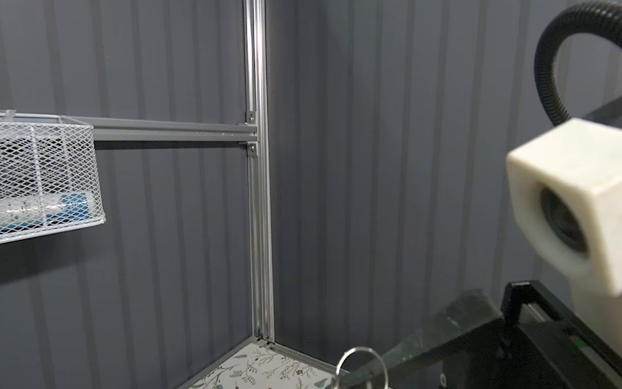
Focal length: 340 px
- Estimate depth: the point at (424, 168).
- about 0.606 metres
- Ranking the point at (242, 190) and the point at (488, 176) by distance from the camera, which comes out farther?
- the point at (242, 190)
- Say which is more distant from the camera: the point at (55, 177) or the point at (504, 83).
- the point at (504, 83)
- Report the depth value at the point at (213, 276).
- about 0.738 metres
